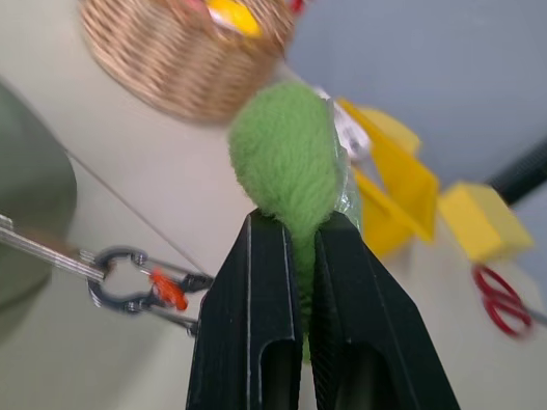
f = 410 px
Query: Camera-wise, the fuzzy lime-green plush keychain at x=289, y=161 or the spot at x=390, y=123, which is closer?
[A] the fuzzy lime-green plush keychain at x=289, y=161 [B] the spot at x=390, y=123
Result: [A]
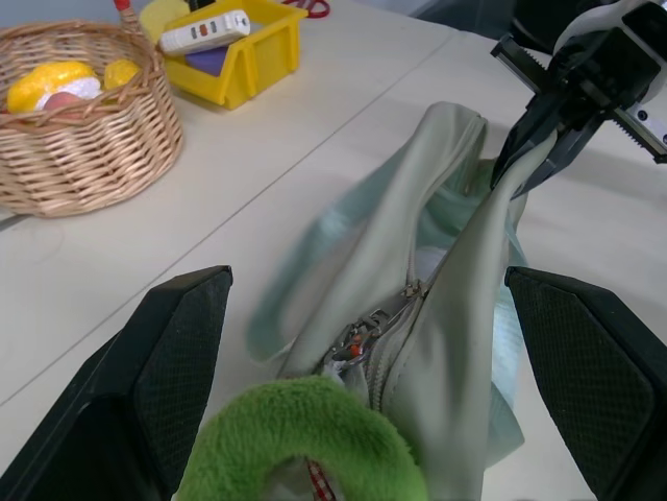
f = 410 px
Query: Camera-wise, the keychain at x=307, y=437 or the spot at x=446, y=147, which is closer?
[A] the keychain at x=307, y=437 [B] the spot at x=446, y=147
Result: [A]
